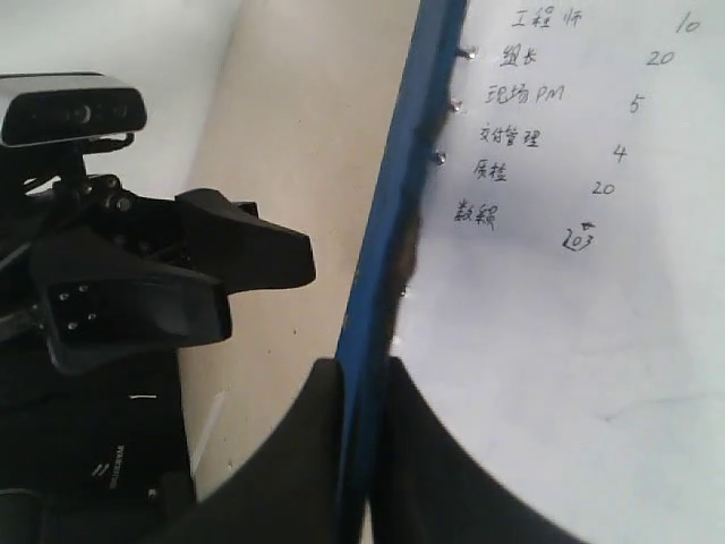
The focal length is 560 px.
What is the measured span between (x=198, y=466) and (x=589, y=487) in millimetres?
461

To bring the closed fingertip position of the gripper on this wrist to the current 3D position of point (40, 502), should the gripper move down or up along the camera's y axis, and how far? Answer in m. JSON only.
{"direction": "down", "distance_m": 0.192}

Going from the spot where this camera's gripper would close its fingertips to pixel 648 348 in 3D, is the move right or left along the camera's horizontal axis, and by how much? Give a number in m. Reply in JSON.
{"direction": "right", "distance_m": 0.093}

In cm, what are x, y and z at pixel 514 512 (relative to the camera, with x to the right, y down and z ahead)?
(1.8, 3.0, 6.5)

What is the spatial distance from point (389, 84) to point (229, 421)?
330mm

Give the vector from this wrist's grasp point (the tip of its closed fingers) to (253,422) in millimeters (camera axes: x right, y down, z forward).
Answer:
(-89, 111, 344)

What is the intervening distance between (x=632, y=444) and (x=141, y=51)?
2.480ft

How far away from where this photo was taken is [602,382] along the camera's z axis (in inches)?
7.54

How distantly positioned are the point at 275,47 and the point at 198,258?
0.416 meters

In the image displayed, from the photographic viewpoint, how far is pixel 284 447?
81 mm

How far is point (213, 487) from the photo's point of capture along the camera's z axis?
51.0 cm

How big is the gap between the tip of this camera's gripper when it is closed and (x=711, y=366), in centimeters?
11.4

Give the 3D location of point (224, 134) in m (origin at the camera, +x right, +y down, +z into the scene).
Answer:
(-0.179, -0.152, 0.738)

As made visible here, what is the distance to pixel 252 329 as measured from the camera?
509mm

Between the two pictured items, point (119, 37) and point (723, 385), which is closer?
point (723, 385)

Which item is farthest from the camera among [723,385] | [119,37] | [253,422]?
[119,37]

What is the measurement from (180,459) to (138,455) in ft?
0.141

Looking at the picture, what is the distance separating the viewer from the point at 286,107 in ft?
1.810

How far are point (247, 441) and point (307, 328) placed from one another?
5.00 inches

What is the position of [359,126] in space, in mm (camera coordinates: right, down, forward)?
(-1, -89, 403)

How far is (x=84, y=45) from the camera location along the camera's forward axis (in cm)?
71.8

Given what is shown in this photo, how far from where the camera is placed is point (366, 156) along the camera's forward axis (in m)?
0.385

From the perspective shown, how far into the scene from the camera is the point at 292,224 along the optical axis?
0.477 metres

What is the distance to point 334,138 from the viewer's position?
0.437 m

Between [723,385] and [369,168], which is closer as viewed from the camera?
[723,385]

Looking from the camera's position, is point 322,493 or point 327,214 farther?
point 327,214

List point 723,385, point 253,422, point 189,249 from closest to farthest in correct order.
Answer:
point 723,385
point 189,249
point 253,422
